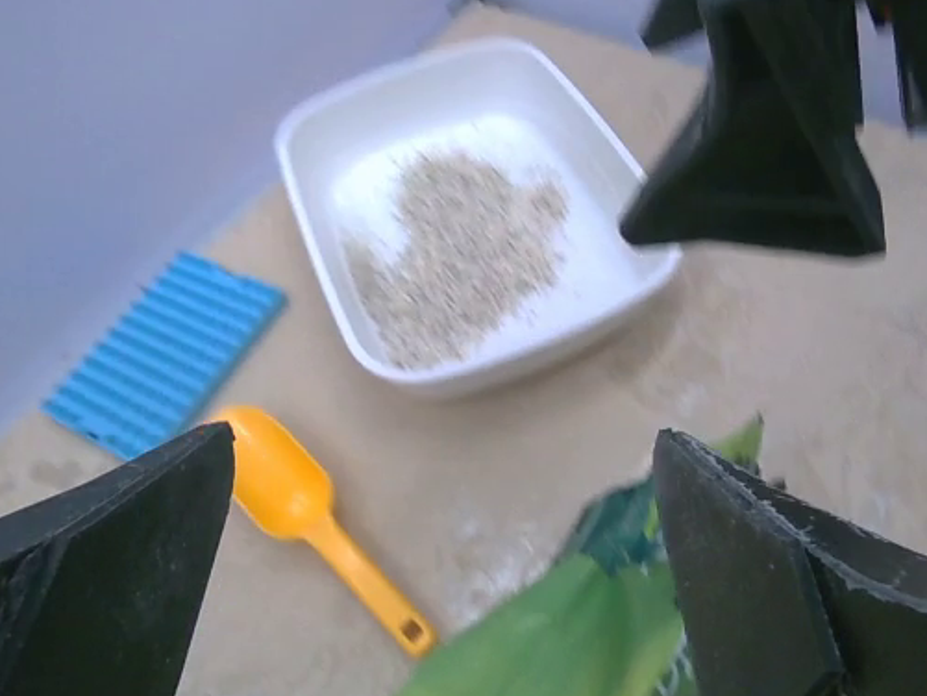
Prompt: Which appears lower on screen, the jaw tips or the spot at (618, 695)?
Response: In the photo, the spot at (618, 695) appears lower than the jaw tips.

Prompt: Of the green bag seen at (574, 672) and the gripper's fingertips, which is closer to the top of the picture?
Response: The gripper's fingertips are closer to the top edge than the green bag seen at (574, 672).

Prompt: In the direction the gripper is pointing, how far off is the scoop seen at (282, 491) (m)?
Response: About 0.169 metres.

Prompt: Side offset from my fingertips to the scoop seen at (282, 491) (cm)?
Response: About 13.1 centimetres to the left.

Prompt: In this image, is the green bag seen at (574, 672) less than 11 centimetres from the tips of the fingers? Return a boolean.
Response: false

